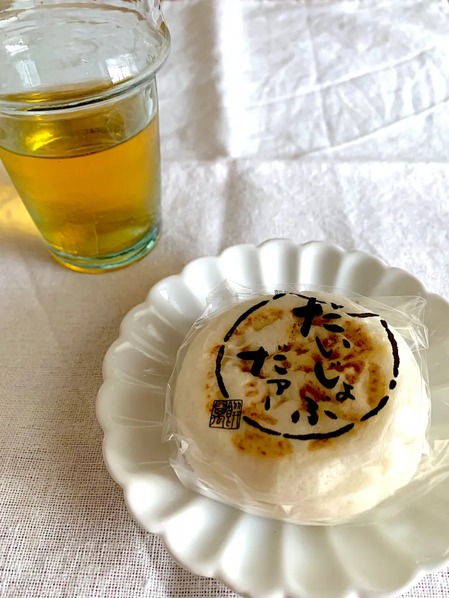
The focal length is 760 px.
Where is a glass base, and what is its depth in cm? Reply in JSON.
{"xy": [112, 258], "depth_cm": 34.4}
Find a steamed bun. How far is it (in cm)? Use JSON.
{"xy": [300, 408], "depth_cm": 24.3}
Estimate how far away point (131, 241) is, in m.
0.344
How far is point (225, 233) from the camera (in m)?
0.371
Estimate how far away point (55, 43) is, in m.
0.313
